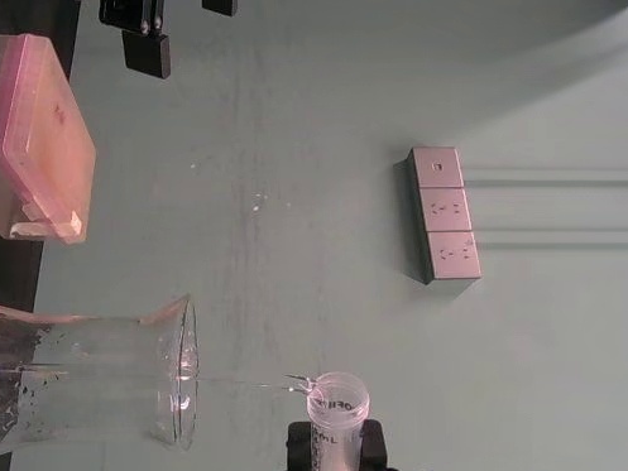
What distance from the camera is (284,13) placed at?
3.438 ft

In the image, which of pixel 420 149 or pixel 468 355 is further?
pixel 420 149

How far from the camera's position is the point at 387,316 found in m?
0.810

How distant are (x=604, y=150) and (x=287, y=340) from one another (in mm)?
743

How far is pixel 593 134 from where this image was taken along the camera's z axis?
101.6 cm

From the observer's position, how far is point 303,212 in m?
0.864

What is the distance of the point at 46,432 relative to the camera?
12.2 centimetres

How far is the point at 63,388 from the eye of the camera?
0.390 feet

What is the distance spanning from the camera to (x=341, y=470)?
14.7cm

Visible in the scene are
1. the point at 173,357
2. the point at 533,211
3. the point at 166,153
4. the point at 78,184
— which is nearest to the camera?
the point at 173,357

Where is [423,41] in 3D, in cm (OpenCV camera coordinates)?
(23.1, -40.8, 106.5)

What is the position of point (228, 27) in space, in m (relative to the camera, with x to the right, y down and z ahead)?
(-0.172, -0.416, 1.011)

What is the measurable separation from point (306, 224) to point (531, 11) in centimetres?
75.0

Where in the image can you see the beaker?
(47, 379)

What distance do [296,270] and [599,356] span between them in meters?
0.531

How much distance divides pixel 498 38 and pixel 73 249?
950 mm

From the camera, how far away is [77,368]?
0.392 ft

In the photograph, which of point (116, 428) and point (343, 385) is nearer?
point (116, 428)
